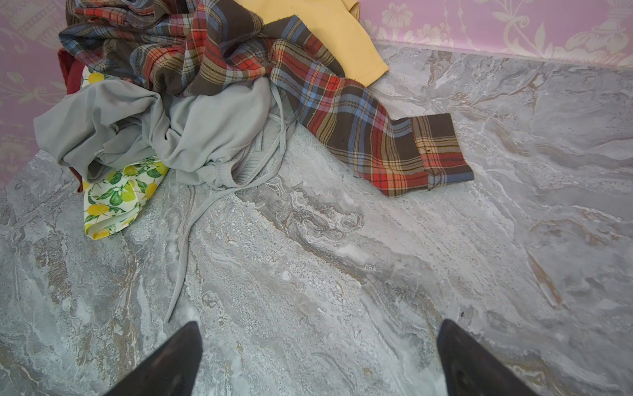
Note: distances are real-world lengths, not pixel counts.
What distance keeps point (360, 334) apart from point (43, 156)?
60.8 cm

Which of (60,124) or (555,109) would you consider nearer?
(555,109)

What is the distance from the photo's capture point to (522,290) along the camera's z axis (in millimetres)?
238

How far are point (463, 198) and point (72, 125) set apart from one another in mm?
529

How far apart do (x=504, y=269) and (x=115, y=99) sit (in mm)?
489

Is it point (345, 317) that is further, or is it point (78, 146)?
point (78, 146)

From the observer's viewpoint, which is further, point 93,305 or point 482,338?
point 93,305

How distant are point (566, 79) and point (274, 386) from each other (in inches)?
20.15

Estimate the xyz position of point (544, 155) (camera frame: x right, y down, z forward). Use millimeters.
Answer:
(275, -48, 290)

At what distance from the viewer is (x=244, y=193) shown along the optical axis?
0.34m

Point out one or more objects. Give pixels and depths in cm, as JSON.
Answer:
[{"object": "grey drawstring", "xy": [185, 247], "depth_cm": 31.5}]

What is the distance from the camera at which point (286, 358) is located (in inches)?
9.73

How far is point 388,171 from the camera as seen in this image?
292 mm

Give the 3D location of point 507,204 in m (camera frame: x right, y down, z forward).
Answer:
(0.216, 0.007, 0.274)

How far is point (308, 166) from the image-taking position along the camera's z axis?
1.109 feet

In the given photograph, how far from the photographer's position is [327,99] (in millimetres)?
343

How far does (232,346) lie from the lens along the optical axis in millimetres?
260

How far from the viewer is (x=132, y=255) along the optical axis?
0.33 m
